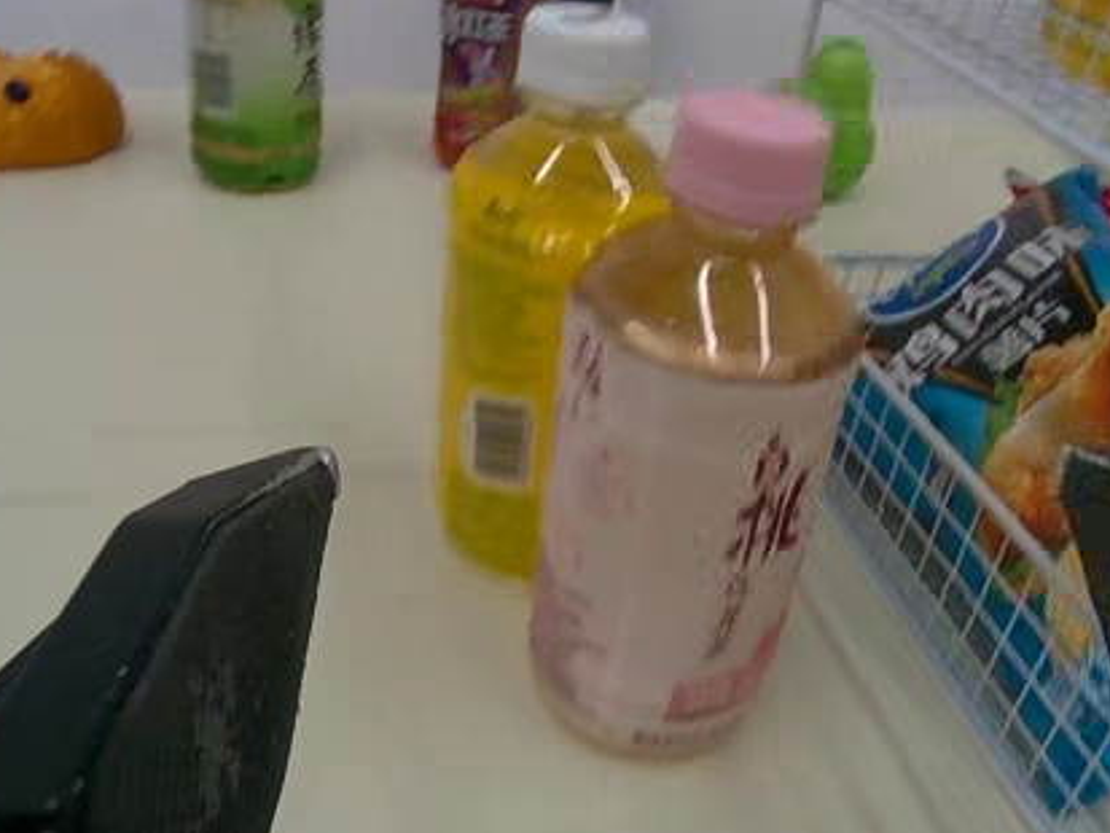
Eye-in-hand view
- estimated depth of the peach bottle: 208mm
- the peach bottle physical width: 58mm
